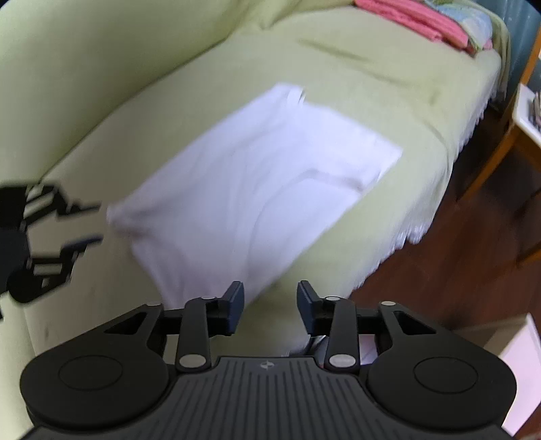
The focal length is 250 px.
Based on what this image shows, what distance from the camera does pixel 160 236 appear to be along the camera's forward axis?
29.8 centimetres

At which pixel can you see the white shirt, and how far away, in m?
(256,182), 0.310 m

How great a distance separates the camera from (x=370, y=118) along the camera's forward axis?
346mm

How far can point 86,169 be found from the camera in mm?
410

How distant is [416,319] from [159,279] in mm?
274

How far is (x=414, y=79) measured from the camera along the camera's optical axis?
15.50 inches

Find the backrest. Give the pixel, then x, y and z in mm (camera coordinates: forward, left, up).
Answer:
[84, 57], at (313, 361, 340)

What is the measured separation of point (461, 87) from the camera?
14.96 inches

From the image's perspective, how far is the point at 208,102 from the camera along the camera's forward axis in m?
0.420

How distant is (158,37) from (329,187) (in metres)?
0.502

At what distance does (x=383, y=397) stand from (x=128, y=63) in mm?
625

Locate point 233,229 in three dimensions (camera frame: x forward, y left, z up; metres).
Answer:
(0.286, 0.038, -0.002)

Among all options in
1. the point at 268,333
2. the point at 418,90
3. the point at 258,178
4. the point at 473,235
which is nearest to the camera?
the point at 268,333

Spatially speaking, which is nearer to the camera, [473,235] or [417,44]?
[417,44]

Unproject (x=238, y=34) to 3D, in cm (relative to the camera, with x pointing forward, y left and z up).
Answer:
(55.9, 8.1, 54.8)

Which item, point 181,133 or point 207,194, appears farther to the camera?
point 181,133

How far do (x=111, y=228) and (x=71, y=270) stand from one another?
0.437 feet

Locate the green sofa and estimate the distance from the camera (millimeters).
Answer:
(388,68), 416 millimeters

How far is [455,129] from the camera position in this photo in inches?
13.92

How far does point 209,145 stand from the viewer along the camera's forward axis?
0.351 metres
